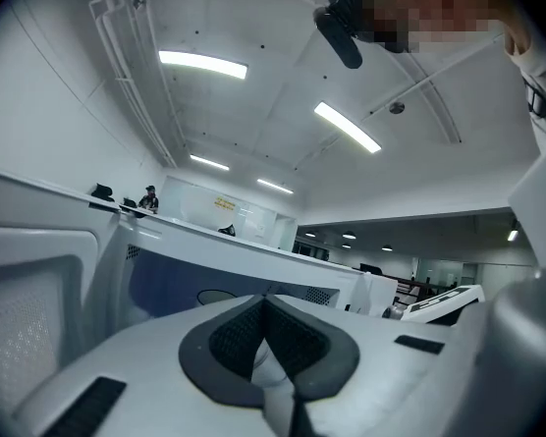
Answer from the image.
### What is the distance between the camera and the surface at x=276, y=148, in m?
4.30

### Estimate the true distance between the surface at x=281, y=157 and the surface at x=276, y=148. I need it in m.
0.43

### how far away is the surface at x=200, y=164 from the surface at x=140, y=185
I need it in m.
2.32

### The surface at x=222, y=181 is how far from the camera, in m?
5.30

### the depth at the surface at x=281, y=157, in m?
4.67

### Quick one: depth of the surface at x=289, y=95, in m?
2.46

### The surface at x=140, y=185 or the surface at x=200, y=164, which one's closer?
surface at x=140, y=185

